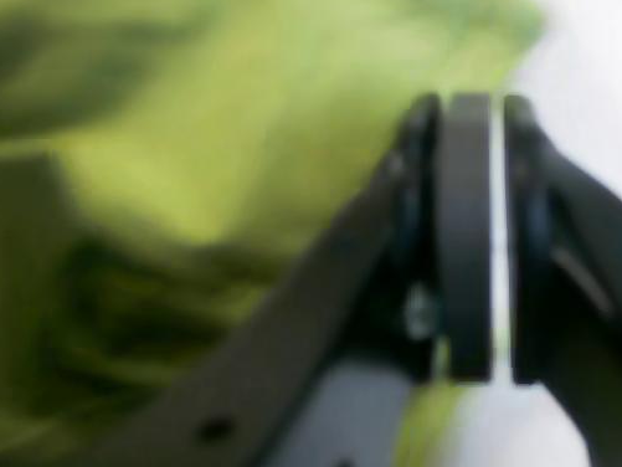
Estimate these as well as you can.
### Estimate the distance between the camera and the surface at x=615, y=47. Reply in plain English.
Estimated at 0.186 m.

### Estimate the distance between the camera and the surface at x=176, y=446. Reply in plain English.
Estimated at 0.060 m.

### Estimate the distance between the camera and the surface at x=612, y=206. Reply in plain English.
Estimated at 0.083 m.

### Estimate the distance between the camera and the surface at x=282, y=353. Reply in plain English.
Estimated at 0.070 m.

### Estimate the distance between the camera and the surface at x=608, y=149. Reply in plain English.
Estimated at 0.184 m.

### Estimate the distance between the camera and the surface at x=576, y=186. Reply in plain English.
Estimated at 0.088 m.

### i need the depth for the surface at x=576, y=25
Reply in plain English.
The camera is 0.188 m from the surface at x=576, y=25.

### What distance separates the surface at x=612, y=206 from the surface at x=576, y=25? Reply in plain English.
Around 0.127 m, point to point.

